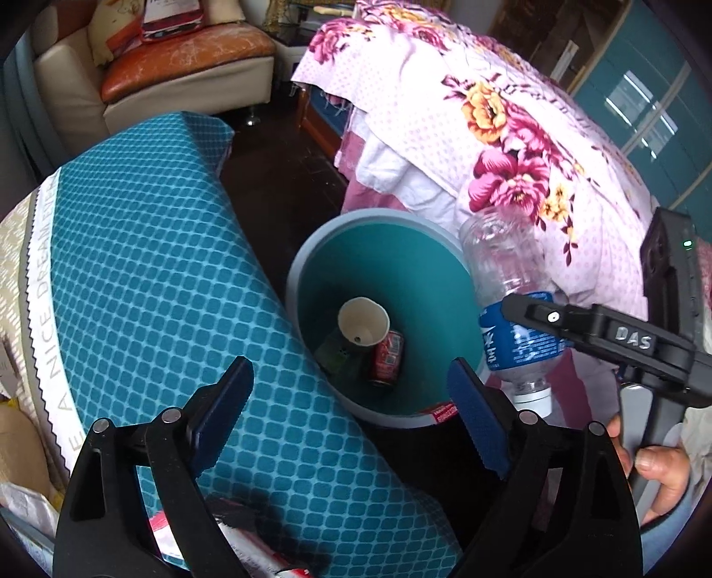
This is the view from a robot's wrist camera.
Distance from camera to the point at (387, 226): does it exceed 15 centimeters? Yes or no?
Yes
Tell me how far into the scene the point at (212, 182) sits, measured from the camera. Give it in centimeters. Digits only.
21.5
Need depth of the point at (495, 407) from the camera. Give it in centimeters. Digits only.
7.5
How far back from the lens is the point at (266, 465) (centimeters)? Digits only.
13.3
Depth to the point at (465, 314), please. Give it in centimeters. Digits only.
32.3
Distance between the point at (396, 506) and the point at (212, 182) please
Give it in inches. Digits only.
11.7
